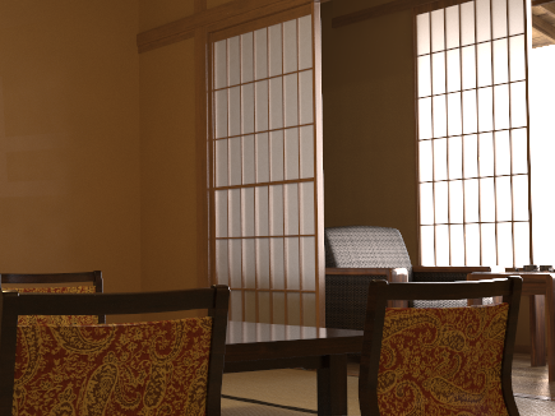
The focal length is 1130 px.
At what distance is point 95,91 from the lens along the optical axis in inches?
283

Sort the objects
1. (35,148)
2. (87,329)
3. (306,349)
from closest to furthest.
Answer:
(87,329)
(306,349)
(35,148)

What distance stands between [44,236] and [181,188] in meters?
0.91

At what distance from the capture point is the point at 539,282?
5502mm

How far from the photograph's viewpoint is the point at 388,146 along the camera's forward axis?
797 centimetres

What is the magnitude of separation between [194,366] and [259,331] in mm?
1427

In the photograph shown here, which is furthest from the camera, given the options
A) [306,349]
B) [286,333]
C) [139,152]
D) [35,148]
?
[139,152]

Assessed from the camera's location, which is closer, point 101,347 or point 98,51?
point 101,347

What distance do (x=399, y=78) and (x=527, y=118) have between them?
1175 mm

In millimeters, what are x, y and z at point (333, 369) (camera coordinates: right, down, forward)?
(172, 502, 3543)

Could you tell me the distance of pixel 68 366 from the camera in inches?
83.2

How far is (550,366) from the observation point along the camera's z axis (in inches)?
213

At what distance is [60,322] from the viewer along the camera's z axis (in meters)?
4.64

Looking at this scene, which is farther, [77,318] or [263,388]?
[263,388]

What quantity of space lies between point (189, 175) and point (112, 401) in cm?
478

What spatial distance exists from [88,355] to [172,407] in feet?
0.75

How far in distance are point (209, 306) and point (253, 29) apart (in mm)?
4338

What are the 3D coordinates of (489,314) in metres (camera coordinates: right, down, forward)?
(0.51, 0.26, 2.78)

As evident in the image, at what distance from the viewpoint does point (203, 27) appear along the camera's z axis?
22.3 feet

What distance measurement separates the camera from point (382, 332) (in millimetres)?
2581

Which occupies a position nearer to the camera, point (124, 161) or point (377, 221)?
point (124, 161)

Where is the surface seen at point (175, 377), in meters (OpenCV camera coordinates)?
(-0.20, 0.34, 2.24)

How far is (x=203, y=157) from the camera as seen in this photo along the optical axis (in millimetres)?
6760
